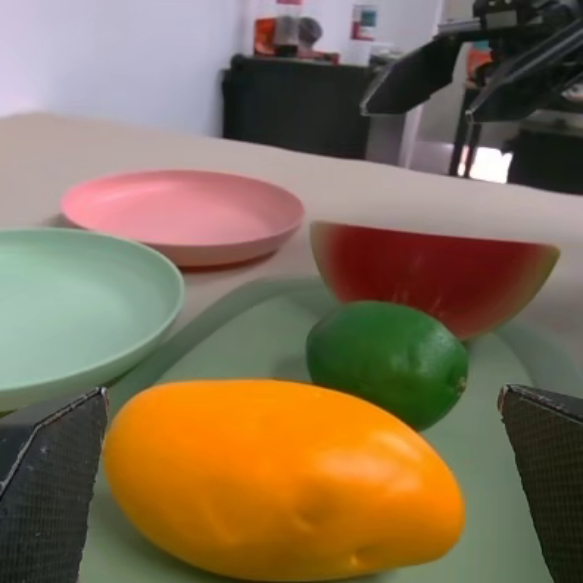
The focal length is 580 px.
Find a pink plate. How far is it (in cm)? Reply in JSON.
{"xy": [245, 212], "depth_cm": 50.3}
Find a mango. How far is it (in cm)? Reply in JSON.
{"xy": [255, 479], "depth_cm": 15.3}
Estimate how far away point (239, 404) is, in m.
0.172
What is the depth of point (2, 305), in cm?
33.9
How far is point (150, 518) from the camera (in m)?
0.163
